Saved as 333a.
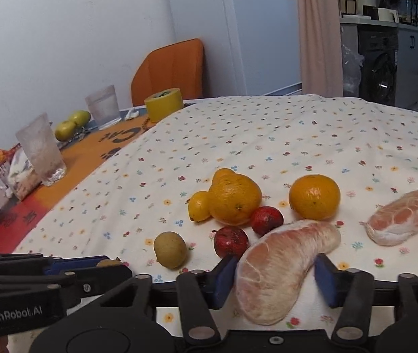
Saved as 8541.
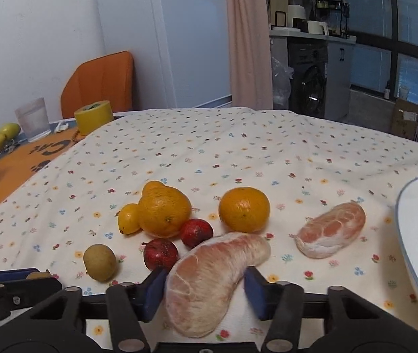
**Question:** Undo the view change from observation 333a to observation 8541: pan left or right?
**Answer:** left

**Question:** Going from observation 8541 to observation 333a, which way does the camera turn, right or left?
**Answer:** left

